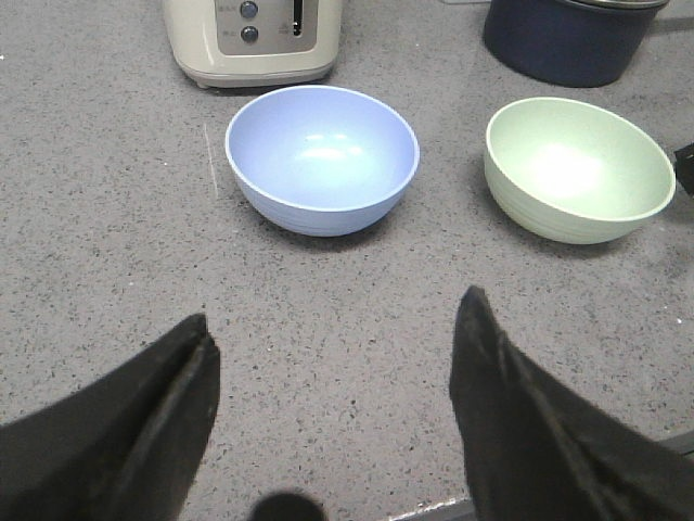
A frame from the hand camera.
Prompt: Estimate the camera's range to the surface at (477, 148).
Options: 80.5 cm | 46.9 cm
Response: 46.9 cm

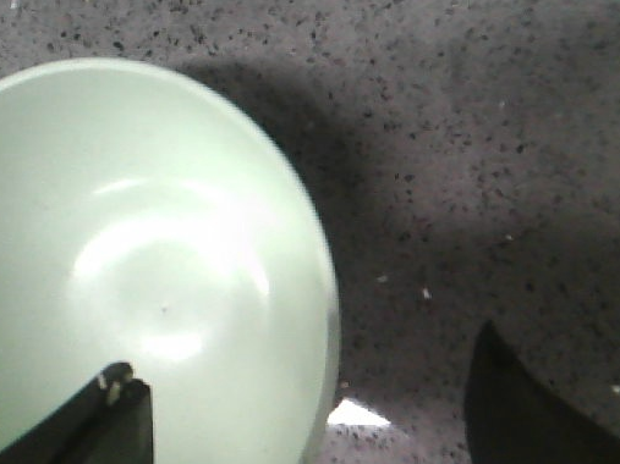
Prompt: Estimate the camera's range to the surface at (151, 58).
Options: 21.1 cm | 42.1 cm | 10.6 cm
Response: 21.1 cm

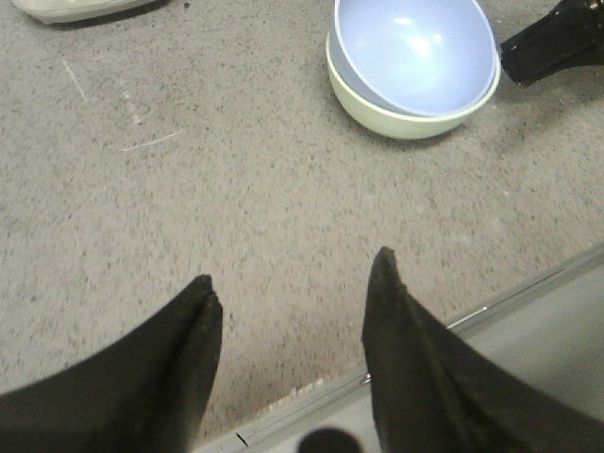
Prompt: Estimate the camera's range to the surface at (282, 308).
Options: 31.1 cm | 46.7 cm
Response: 31.1 cm

